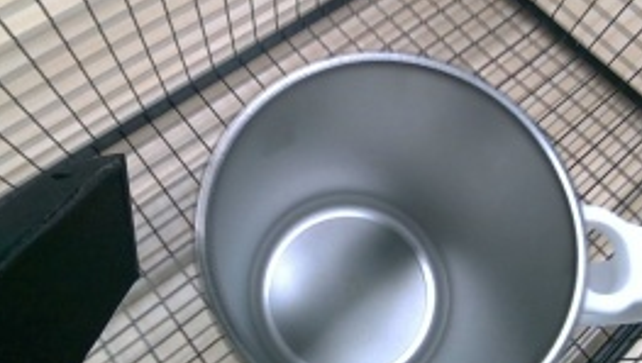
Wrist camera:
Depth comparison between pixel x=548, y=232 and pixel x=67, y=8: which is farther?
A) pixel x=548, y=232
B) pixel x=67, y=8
B
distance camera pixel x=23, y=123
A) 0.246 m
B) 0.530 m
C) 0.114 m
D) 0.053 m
A
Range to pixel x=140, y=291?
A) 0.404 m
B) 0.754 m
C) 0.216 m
C
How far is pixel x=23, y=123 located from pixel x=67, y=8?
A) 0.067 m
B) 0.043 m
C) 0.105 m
A
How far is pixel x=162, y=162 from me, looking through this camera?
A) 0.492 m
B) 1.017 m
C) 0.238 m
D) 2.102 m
C
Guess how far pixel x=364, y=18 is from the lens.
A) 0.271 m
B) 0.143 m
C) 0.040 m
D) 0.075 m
A
